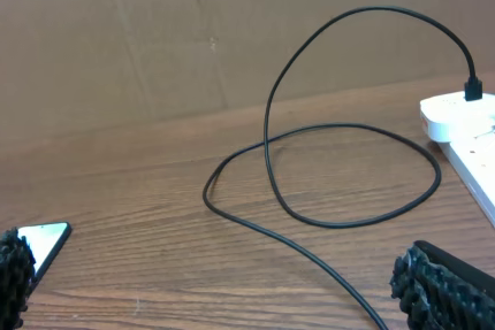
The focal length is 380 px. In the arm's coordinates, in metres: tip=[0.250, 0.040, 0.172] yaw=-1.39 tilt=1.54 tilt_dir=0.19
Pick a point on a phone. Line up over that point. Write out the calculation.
Phone: at (47, 236)
Going straight down, the gripper lands: below the image
Offset right in the image ≈ -0.263 m
Offset up in the image ≈ 0.259 m
Image right, in the arm's axes = (cos(yaw), sin(yaw)) = (cos(-1.39), sin(-1.39)) = (0.180, -0.984)
Image up, in the arm's axes = (-sin(yaw), cos(yaw)) = (0.984, 0.180)
Move = offset right · image right + offset up · image up = -0.263 · (0.180, -0.984) + 0.259 · (0.984, 0.180) = (0.208, 0.305) m
New position = tip + move = (0.250, 0.040) + (0.208, 0.305) = (0.458, 0.345) m
Length of the move = √(0.208² + 0.305²) = 0.369 m
Lined up already (within 0.02 m)? 0.369 ≥ 0.02, so no
